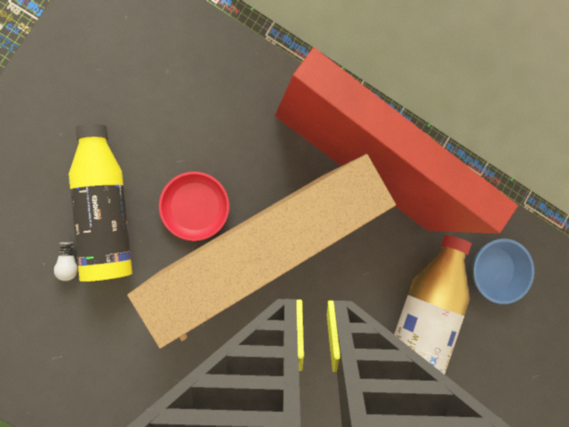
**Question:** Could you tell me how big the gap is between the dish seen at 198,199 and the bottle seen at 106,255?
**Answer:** Around 3 cm.

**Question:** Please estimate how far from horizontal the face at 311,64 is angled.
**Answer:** Around 0°.

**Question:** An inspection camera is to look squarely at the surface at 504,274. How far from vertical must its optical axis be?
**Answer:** Around 0°.

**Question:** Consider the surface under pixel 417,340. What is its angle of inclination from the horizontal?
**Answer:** Around 38°.

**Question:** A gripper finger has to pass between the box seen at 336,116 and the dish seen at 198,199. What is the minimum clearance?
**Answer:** Around 10 cm.

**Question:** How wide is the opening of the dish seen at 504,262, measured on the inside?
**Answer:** Around 7 cm.

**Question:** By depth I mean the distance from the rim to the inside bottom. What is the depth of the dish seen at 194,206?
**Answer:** Around 1 cm.

